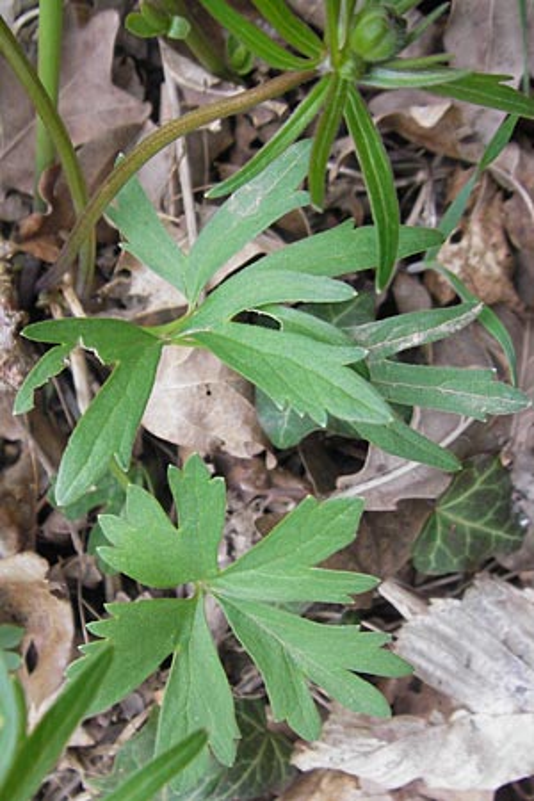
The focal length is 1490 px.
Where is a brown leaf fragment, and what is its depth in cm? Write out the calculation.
Location: (479, 255)
Endpoints: (474, 292), (490, 184)
Span in the image = √((490 - 474)² + (292 - 184)²) = 109 px
Physical span ≈ 2.1 cm
Distance from the camera = focal length × physical span / span in the image = 1490 × 2.1 / 109 = 28.7 cm
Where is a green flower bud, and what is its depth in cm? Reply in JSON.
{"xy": [376, 34], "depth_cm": 22.1}
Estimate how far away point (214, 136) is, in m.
0.292
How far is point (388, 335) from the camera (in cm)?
25.1
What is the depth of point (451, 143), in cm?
28.8
